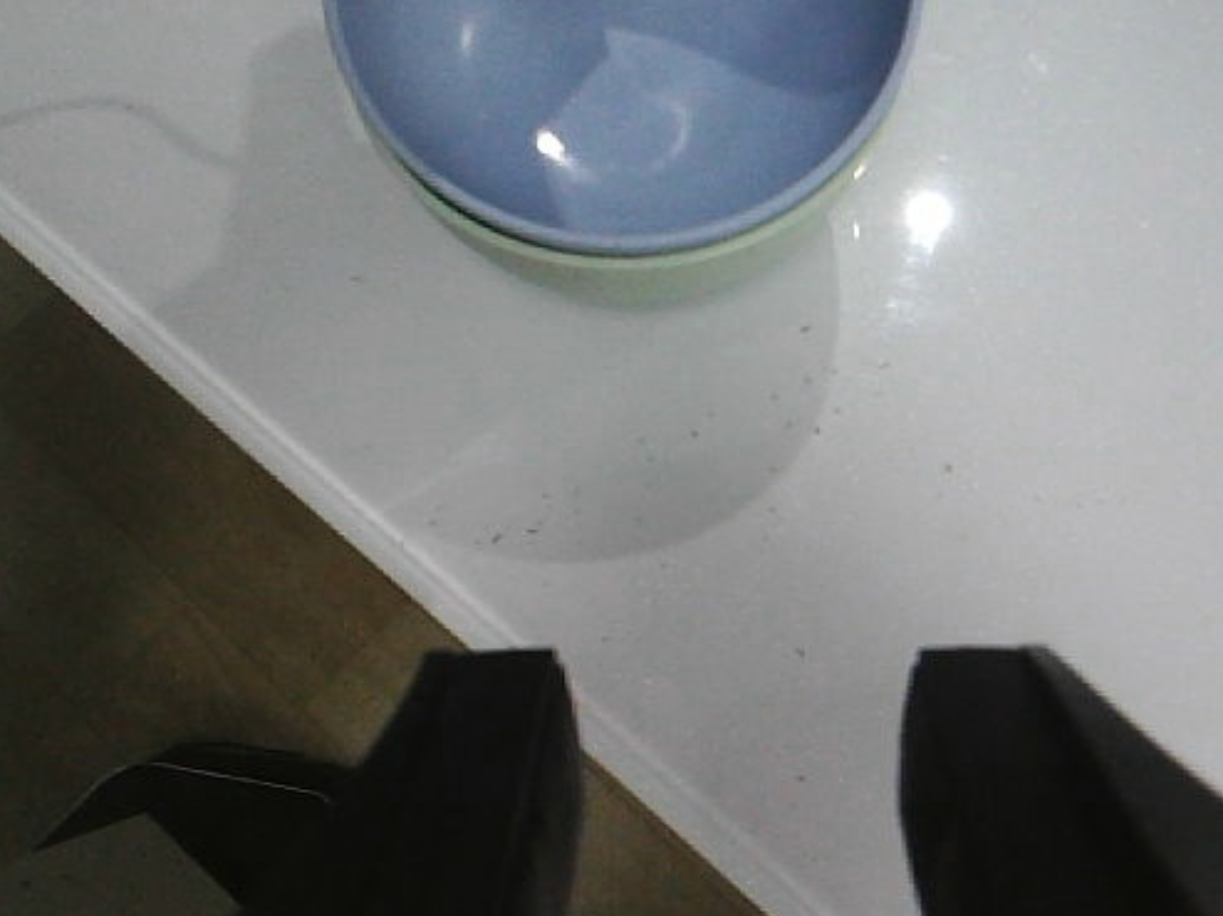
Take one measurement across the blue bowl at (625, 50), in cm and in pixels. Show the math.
Actual size ≈ 12.9 cm
Edges: (337, 54), (902, 54)
Size in the image = 902 − 337 = 565 px
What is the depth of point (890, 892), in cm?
27.5
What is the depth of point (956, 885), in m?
0.093
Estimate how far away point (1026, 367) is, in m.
0.326
